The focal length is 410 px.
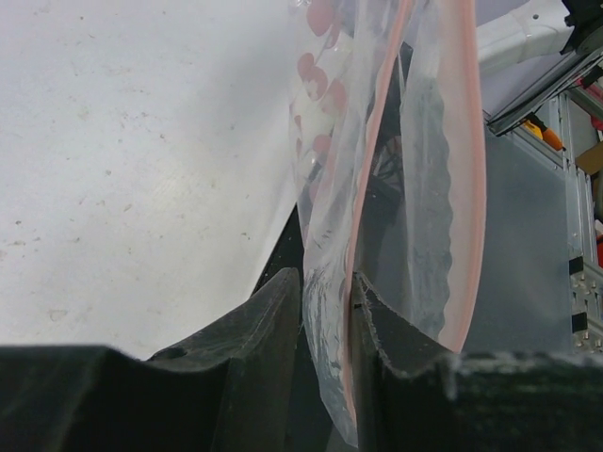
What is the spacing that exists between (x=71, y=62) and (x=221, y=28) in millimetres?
219

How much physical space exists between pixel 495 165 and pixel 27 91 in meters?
0.730

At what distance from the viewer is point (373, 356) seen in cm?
7.3

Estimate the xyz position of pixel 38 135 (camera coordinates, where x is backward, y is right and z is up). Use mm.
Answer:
(-437, -266, 92)

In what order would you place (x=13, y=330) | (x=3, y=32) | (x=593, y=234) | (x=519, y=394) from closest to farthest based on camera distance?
(x=519, y=394) → (x=13, y=330) → (x=3, y=32) → (x=593, y=234)

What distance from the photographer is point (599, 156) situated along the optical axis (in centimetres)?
258.4

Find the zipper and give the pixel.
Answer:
(479, 188)

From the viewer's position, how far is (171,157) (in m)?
0.486

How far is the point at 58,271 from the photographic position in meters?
0.389

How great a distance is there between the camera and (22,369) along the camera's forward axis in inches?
1.34

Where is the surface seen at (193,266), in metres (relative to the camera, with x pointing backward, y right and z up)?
(-0.441, -0.112, -0.043)

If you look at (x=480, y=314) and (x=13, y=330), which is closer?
(x=13, y=330)

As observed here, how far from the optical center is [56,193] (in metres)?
0.419

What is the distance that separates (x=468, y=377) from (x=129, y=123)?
0.515 meters

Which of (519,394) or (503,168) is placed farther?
(503,168)

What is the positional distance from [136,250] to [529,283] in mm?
598

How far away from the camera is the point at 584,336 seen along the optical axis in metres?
0.627

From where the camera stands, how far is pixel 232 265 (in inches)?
18.02
